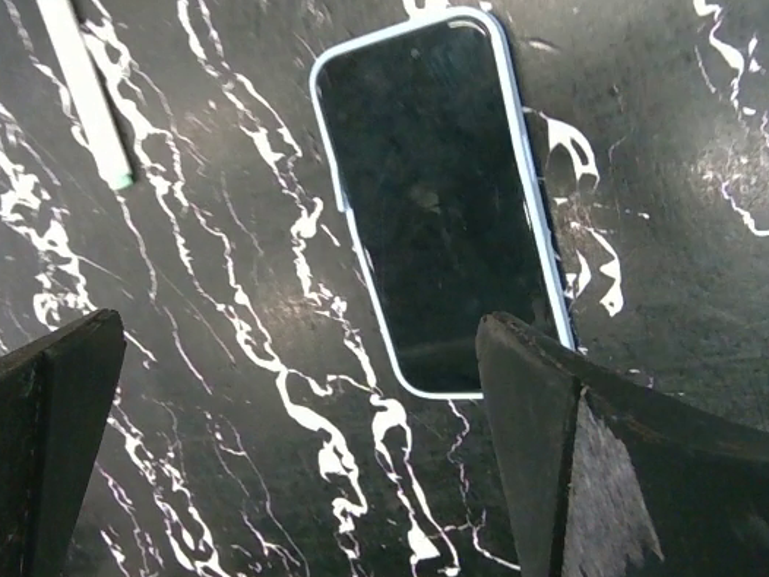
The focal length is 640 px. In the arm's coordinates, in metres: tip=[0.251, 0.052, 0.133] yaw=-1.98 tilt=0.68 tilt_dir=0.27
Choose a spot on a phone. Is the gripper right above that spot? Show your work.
Phone: at (413, 85)
Where the gripper would land: (435, 202)
Error right in the picture ≈ -0.011 m
Error up in the picture ≈ 0.043 m
Picture right, in the arm's axes = (cos(yaw), sin(yaw)) = (cos(-1.98), sin(-1.98)) = (-0.398, -0.917)
Picture up, in the arm's axes = (-sin(yaw), cos(yaw)) = (0.917, -0.398)
Move = error right × picture right + error up × picture up = -0.011 × (-0.398, -0.917) + 0.043 × (0.917, -0.398) = (0.044, -0.007) m
New position = tip + move = (0.251, 0.052) + (0.044, -0.007) = (0.295, 0.045) m
Length of the move = √(0.044² + (-0.007)²) = 0.045 m
Lined up (within 0.02 m)? 0.045 ≥ 0.02, so no
